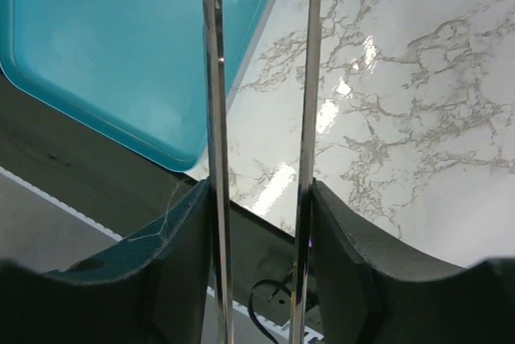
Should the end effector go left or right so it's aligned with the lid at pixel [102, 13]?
Left
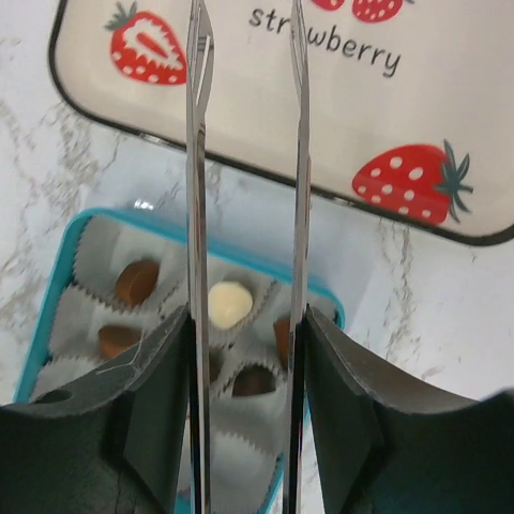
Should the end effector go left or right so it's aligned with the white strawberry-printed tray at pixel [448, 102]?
Right
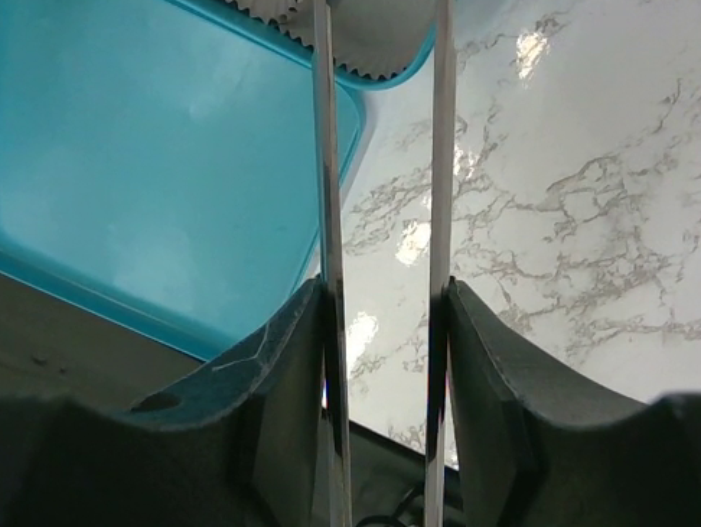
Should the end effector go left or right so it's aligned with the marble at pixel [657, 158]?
Right
